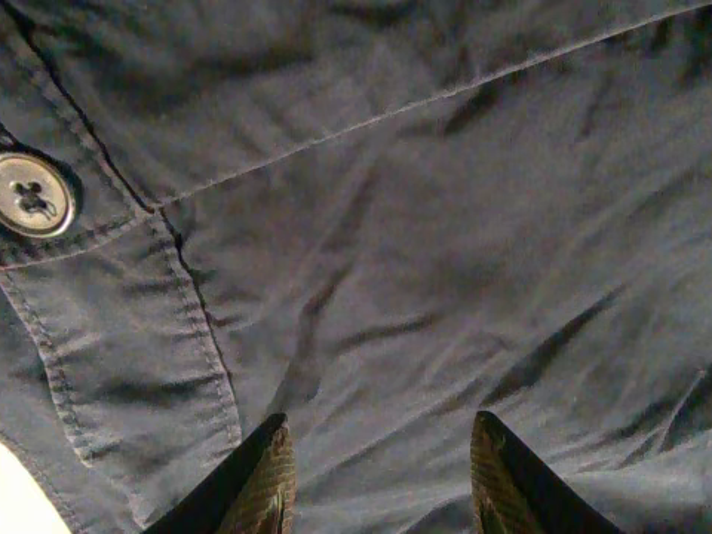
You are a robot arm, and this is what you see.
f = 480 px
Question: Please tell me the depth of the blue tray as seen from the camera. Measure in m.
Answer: This photo doesn't show any blue tray.

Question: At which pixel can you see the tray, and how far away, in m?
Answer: I can't find the tray in this picture.

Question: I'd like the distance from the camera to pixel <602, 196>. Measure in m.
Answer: Depth: 0.141 m.

